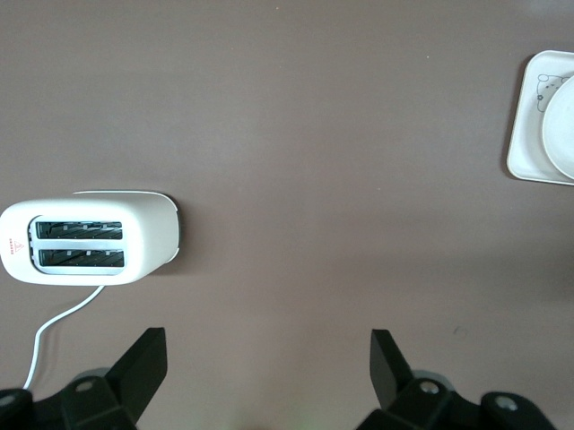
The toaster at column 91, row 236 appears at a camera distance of 21.4 in.
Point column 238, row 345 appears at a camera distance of 27.1 in.
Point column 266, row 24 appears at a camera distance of 23.8 in.
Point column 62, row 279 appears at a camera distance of 20.5 in.
